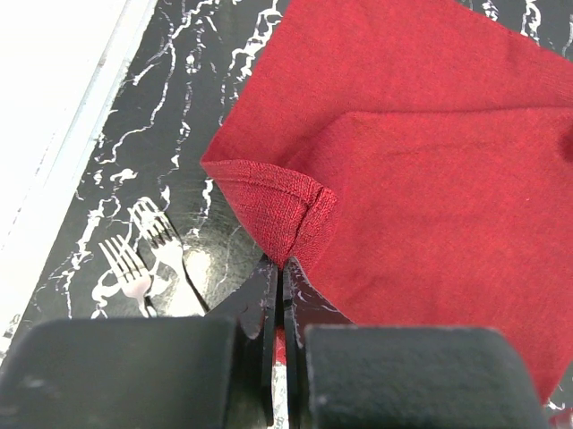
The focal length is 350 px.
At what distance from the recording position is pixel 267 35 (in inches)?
14.07

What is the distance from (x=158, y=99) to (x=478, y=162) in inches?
13.11

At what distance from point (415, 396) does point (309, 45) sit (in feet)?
1.25

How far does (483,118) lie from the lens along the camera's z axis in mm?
367

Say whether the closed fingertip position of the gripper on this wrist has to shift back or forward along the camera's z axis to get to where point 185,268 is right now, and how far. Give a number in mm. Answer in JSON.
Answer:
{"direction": "forward", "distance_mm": 175}

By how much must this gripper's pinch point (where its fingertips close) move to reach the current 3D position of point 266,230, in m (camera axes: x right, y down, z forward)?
(-0.007, -0.014, 0.002)

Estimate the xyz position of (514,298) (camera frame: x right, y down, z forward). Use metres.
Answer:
(0.230, 0.083, 0.351)

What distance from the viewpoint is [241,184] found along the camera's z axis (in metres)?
0.18

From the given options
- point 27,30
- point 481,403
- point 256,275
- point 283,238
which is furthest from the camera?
point 27,30

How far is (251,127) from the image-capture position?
344 mm

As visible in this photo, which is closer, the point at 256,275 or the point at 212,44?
the point at 256,275

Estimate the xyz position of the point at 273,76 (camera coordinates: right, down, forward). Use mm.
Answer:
(-14, -143, 352)

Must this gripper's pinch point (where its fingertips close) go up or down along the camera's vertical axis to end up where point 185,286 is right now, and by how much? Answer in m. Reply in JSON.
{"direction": "down", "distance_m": 0.044}

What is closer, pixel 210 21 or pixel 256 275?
pixel 256 275

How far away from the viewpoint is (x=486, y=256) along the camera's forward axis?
35.3 centimetres

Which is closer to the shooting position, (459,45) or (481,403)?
(481,403)

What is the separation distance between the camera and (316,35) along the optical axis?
362 millimetres

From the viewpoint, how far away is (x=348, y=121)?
344mm

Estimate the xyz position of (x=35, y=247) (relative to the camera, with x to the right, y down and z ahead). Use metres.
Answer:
(-0.230, 0.027, 0.314)

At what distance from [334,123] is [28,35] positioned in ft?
0.95

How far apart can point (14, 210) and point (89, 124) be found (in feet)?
0.34

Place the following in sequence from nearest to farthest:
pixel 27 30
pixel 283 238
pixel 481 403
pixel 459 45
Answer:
pixel 481 403 → pixel 283 238 → pixel 27 30 → pixel 459 45

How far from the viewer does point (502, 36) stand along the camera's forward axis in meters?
0.38

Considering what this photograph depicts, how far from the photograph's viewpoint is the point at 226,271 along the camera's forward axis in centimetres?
32.7

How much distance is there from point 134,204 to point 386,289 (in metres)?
0.25

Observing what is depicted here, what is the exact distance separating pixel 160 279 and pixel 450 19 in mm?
408

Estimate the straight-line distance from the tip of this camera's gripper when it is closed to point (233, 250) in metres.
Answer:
0.19
